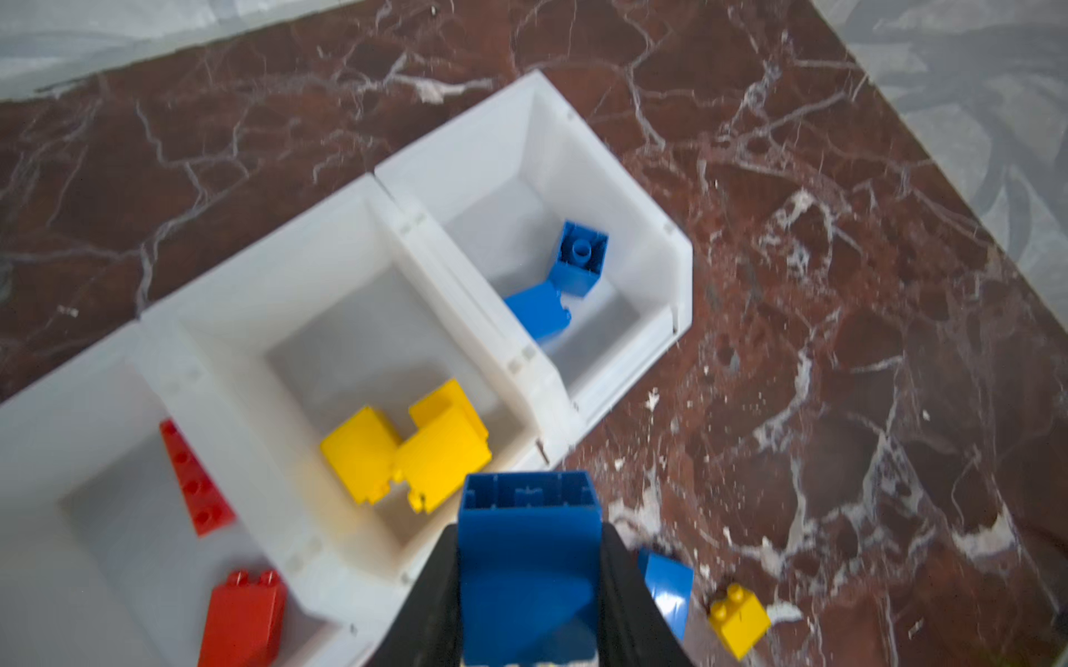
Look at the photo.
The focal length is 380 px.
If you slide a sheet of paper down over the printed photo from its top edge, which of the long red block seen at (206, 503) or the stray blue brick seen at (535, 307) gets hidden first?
the stray blue brick
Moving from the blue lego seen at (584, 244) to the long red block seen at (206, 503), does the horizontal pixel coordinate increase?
no
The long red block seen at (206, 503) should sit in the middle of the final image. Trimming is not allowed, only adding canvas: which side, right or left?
left
